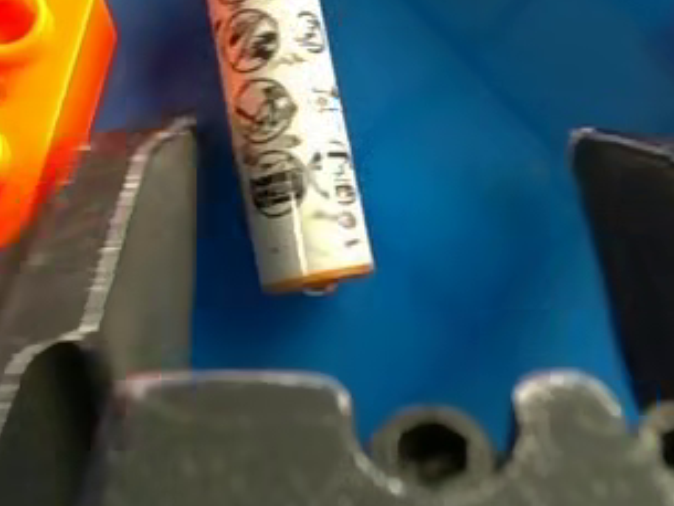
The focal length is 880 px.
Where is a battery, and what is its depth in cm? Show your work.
Location: (290, 144)
Edge pixels: (225, 105), (334, 83)
Size in pixels = sqrt((334 - 225)**2 + (105 - 83)**2) = 111 px
Real size ~ 1.3 cm
Distance from the camera = focal length * real size / size in pixels = 880 * 1.3 / 111 = 10.3 cm
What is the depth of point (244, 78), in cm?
10.3
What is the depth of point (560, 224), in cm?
11.5
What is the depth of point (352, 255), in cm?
9.8
